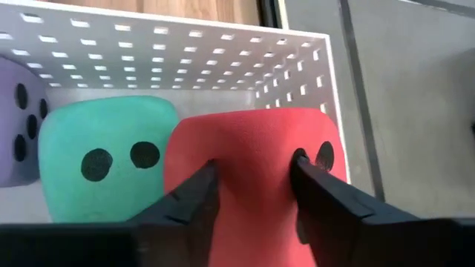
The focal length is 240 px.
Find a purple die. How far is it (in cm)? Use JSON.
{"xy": [15, 133], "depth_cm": 13.8}
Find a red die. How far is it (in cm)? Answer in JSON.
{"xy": [252, 156], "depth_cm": 9.3}
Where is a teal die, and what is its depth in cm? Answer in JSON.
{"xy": [105, 163], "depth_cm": 14.0}
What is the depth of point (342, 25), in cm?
157.9
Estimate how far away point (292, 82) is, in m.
0.204
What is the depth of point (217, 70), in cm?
20.5
